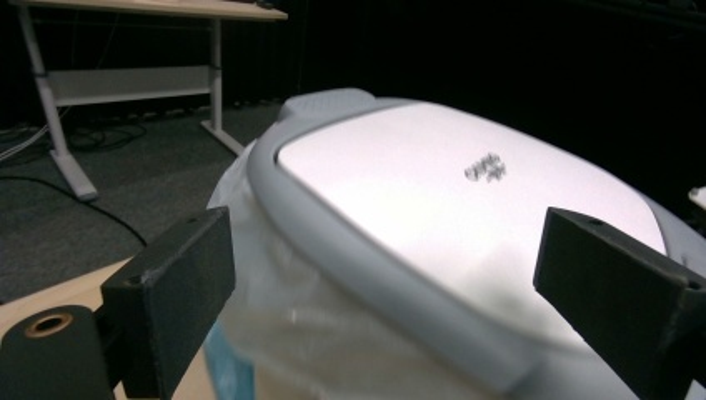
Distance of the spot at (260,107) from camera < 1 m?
No.
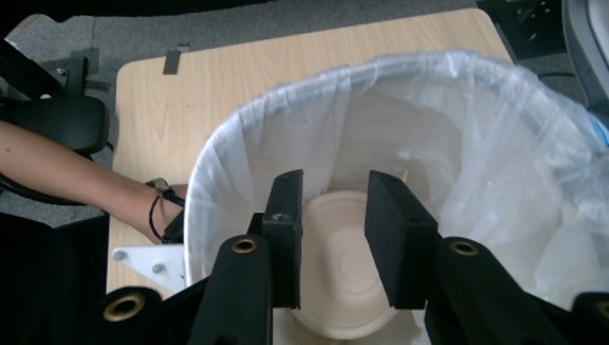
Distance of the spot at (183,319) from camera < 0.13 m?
Yes.
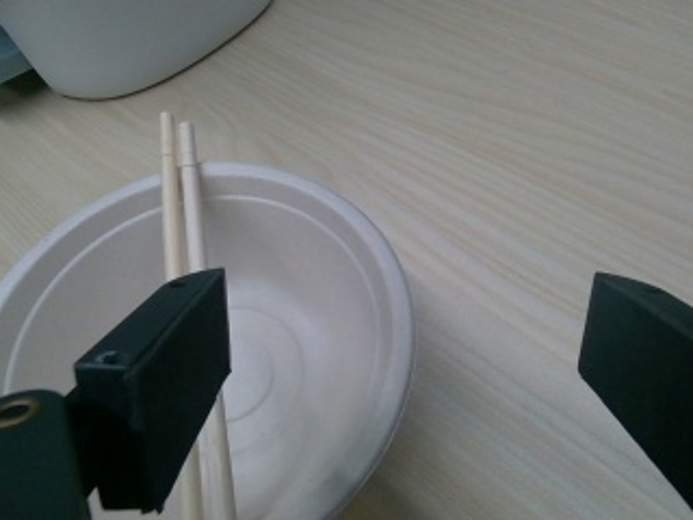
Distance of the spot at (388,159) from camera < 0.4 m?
Yes.
